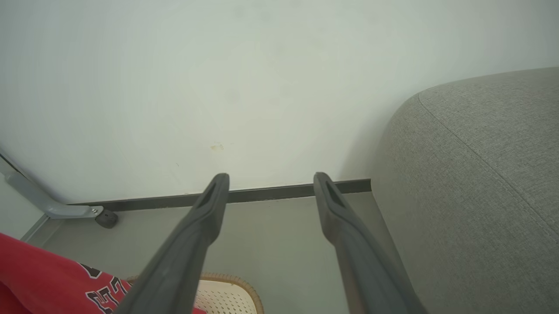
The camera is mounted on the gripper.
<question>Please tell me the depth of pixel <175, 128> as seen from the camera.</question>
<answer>0.498 metres.</answer>
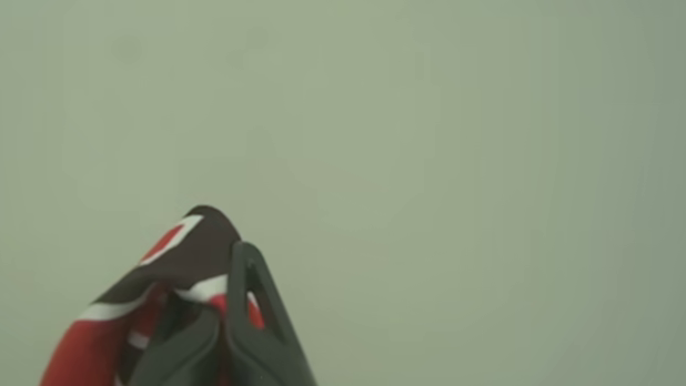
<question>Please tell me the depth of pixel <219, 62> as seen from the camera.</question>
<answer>0.451 metres.</answer>
